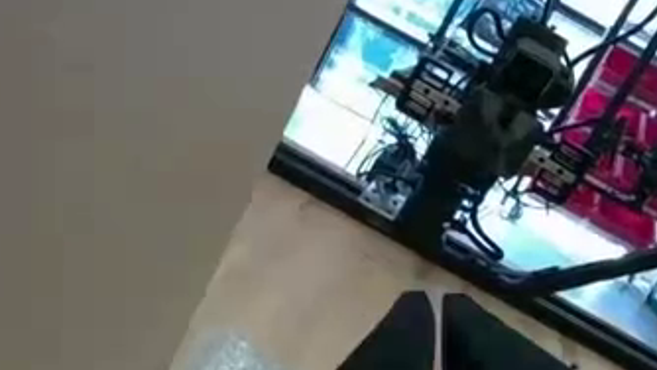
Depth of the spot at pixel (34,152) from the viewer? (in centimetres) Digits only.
14.0
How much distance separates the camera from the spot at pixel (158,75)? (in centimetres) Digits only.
17.1
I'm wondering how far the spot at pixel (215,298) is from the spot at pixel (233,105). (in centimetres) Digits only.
24.7
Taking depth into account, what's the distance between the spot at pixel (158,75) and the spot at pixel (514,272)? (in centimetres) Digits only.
63.4
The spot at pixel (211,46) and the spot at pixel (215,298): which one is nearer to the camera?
spot at pixel (211,46)
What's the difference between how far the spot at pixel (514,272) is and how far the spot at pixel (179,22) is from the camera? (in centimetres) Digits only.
56.5
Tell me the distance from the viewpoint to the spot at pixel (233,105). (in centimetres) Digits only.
22.8
